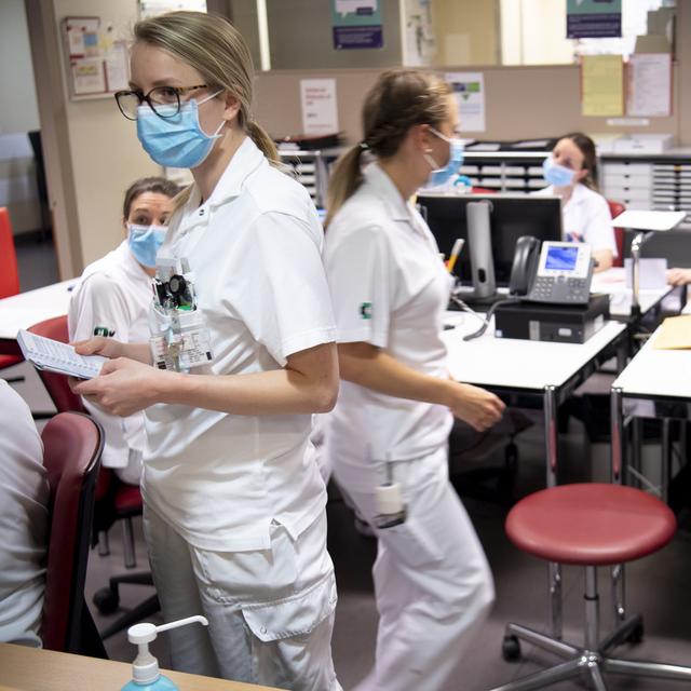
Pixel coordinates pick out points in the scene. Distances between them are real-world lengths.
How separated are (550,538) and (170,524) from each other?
1149 millimetres

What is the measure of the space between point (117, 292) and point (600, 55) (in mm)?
3777

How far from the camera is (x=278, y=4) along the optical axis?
6.79 m

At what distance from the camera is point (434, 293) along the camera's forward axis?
2.17 m

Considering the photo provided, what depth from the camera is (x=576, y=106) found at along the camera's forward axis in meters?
5.95

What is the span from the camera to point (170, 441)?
1.63 metres

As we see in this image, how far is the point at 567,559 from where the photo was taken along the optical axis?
2.45m

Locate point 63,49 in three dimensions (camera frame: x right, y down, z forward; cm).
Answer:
(-172, -181, 656)

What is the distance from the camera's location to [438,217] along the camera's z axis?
13.3ft

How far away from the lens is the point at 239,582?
5.20ft

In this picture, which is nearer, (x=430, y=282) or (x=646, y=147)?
(x=430, y=282)

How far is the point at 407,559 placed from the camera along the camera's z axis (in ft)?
7.15

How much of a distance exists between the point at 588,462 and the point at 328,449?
2127 mm

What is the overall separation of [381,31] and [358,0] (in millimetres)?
232

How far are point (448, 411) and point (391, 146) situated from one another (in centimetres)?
57

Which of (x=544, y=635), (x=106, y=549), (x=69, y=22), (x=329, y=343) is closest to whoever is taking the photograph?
(x=329, y=343)

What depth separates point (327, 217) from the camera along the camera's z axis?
2.24 metres

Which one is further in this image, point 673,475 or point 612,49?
point 612,49

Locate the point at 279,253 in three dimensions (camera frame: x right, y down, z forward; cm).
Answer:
(-9, -13, 151)

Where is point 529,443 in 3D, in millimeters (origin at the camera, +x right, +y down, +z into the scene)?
(756, 401, 4418)

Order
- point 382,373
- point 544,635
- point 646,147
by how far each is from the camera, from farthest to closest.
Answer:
point 646,147 > point 544,635 > point 382,373

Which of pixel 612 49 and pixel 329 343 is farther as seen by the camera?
pixel 612 49

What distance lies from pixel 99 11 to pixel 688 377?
201 inches
